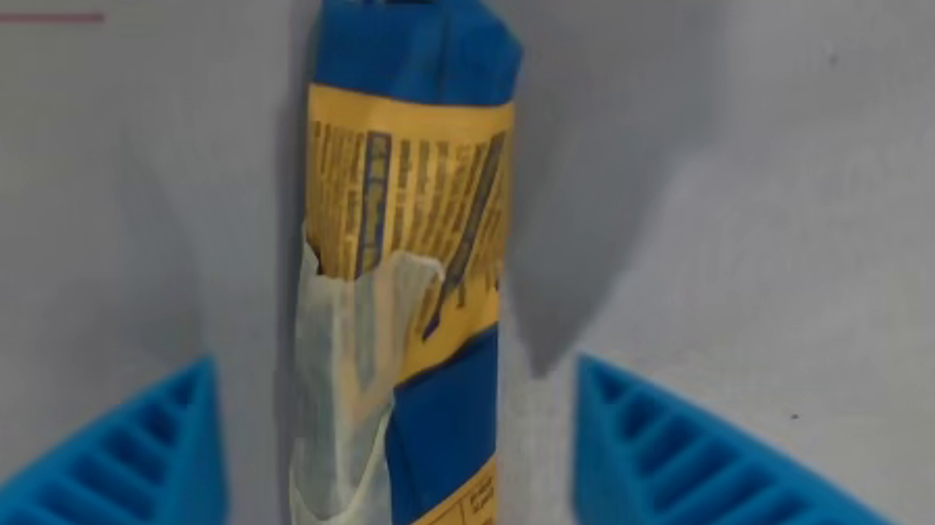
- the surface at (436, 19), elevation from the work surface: 3 cm
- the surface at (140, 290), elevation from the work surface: 0 cm
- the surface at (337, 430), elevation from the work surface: 3 cm
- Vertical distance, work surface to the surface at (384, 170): 3 cm
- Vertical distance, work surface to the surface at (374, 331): 3 cm
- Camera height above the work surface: 20 cm
